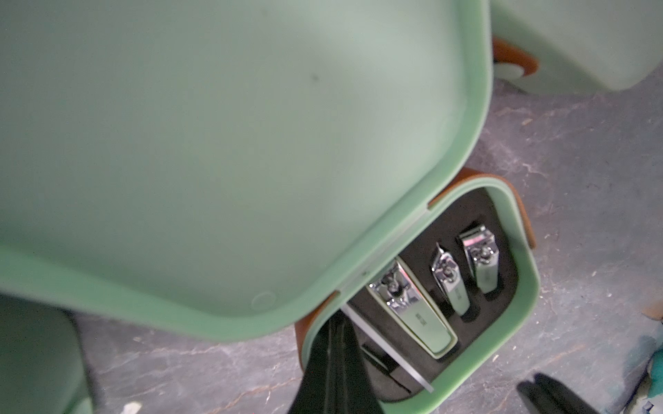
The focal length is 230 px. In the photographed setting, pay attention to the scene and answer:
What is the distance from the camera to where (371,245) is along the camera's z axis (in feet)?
0.27

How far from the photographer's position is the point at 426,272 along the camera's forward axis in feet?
0.34

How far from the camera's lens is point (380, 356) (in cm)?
11.4

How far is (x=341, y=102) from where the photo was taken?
63 millimetres

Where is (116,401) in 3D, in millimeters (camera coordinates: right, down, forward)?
(-84, 73, 90)

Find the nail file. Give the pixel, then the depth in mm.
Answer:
(391, 353), 113 mm

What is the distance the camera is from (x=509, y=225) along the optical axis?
10.7cm

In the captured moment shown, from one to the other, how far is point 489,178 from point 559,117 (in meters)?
0.07

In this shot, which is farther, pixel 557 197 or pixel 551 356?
pixel 551 356

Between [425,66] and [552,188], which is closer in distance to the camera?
[425,66]

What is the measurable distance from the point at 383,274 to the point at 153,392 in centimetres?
10.4

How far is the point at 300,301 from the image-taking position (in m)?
0.09

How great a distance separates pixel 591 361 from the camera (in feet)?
0.82

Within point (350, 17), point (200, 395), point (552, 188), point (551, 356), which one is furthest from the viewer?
point (551, 356)

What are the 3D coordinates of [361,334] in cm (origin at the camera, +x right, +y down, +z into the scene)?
(1.3, 5.6, 10.5)

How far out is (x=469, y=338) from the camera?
0.423 ft

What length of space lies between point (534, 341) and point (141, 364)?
262mm
